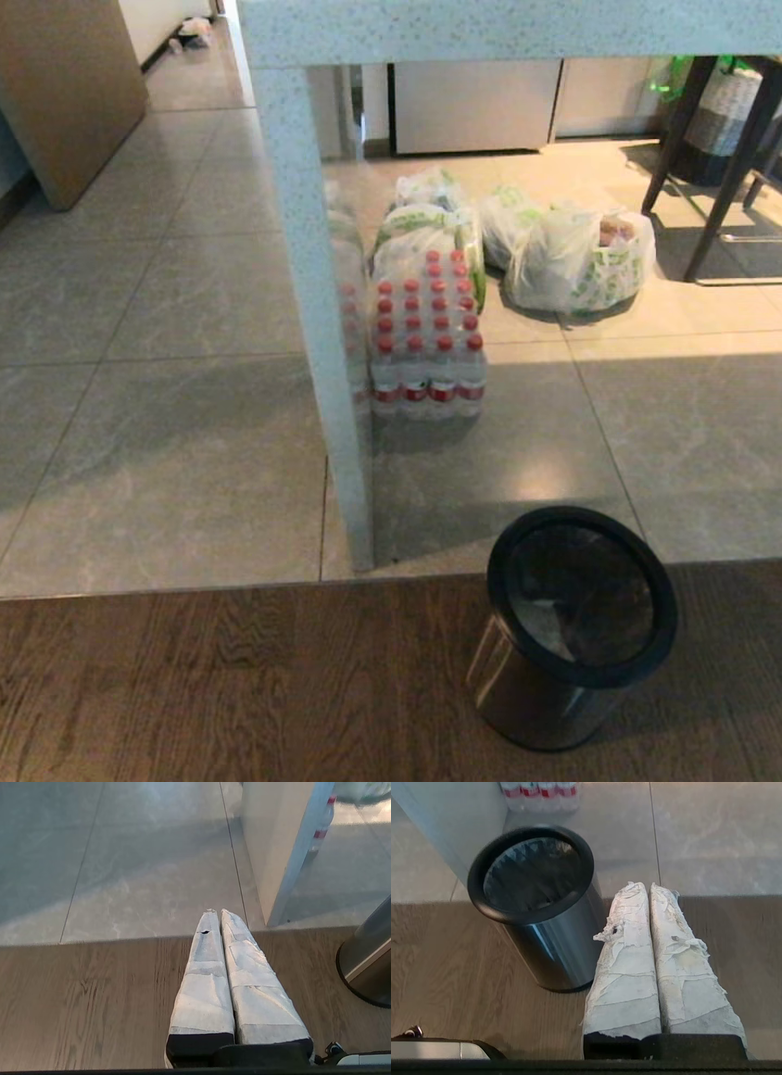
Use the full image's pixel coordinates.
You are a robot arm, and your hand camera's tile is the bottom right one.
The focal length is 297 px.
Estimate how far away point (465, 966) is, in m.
0.746
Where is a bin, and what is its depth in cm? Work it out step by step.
Location: (555, 947)
Opposite edges: (509, 938), (594, 869)
Size in the image = √((594 − 509)² + (938 − 869)²) = 109 px
Physical size ≈ 17.7 cm
Distance from the camera = focal length × physical size / size in the image = 297 × 17.7 / 109 = 48.2 cm
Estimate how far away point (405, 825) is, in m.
1.033
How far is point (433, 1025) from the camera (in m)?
0.677
